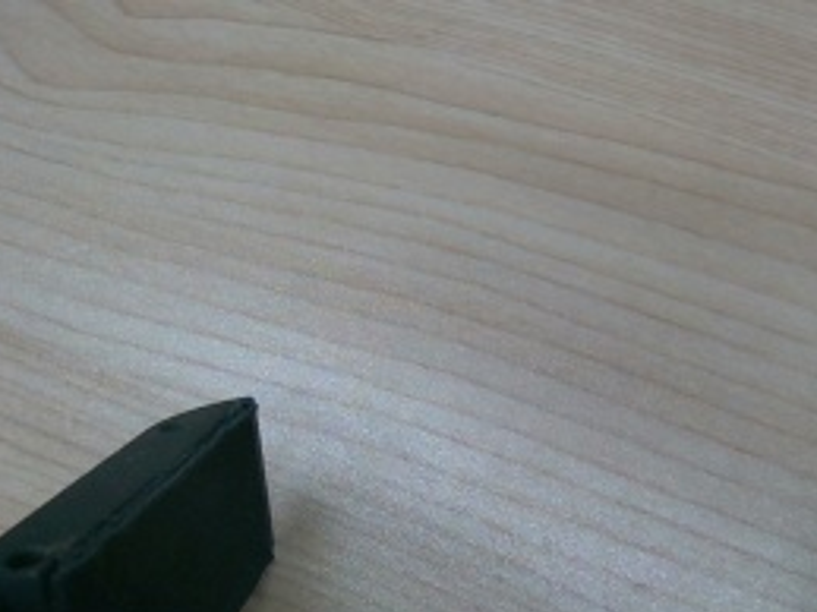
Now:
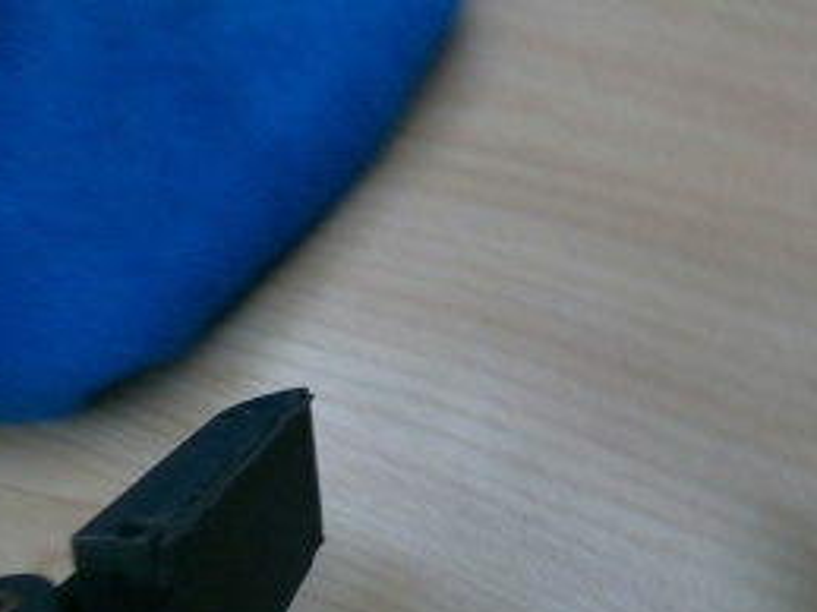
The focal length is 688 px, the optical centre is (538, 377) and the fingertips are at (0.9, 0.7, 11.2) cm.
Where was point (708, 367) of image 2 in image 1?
[717, 364]
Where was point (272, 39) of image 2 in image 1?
out of view
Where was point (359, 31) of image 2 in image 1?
out of view
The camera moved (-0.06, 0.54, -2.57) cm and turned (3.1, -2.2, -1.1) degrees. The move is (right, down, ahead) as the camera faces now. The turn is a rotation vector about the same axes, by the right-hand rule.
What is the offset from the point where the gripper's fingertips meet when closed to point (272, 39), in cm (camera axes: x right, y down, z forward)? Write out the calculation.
Same point in image 1: out of view, so can't triangulate
Depth by eye ~ 15.8 cm
Right of the camera = (x - centre x) * depth / focal length = (272 - 538) * 15.8 / 688 = -6.1 cm
Down from the camera = (y - centre y) * depth / focal length = (39 - 377) * 15.8 / 688 = -7.8 cm
From the fingertips = (right, down, depth) - fingertips = (-6.1, -7.8, 15.8) - (0.9, 0.7, 11.2) = (-7.0, -8.5, 4.6) cm
If I closed now, would that point be between the fingertips? no
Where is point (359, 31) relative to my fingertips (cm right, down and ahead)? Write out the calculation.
Same point in image 1: out of view, so can't triangulate
Depth by eye ~ 16.2 cm
Right of the camera = (x - centre x) * depth / focal length = (359 - 538) * 16.2 / 688 = -4.2 cm
Down from the camera = (y - centre y) * depth / focal length = (31 - 377) * 16.2 / 688 = -8.1 cm
From the fingertips = (right, down, depth) - fingertips = (-4.2, -8.1, 16.2) - (0.9, 0.7, 11.2) = (-5.1, -8.8, 5.0) cm
If I closed now, would that point be between the fingertips? no
